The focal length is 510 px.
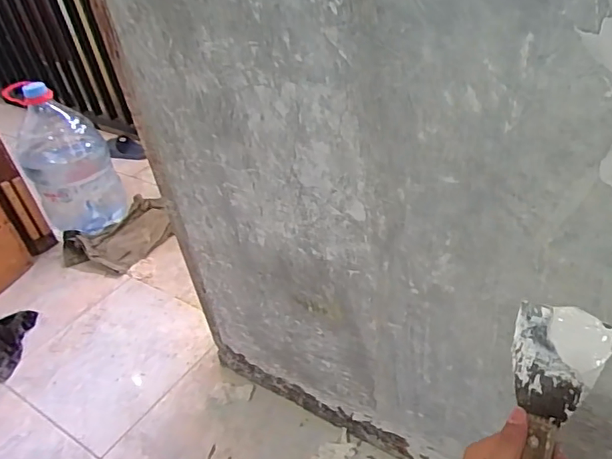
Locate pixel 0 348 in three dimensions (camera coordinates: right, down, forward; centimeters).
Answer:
(-73.8, 28.8, 129.5)

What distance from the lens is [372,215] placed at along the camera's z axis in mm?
622

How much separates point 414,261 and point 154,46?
1.436 ft

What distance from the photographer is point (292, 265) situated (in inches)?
30.59

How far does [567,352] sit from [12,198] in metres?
1.47

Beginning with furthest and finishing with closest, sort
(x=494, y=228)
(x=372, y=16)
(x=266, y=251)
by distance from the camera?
1. (x=266, y=251)
2. (x=494, y=228)
3. (x=372, y=16)

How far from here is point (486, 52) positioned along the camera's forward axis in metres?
0.43

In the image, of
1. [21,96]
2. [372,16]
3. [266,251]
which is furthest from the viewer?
[21,96]

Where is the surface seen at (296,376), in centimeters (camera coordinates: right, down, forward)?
(-1.8, 28.6, 99.4)

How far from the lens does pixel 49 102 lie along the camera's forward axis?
149.1 cm

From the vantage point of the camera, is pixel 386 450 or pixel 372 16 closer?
pixel 372 16

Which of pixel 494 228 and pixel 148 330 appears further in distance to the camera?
pixel 148 330

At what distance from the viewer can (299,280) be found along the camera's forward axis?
780 millimetres

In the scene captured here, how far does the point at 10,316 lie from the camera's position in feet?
4.54

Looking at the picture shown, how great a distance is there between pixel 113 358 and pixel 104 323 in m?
0.17

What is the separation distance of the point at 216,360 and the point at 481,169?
2.932 ft

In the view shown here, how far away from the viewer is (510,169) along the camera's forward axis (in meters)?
0.47

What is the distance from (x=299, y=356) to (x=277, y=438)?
209mm

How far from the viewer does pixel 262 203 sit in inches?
29.17

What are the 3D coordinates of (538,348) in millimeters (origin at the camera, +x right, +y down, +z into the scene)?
(200, 103, 423)

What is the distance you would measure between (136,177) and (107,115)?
1.017 ft

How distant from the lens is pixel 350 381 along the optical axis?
89.1 cm

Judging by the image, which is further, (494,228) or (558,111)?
(494,228)
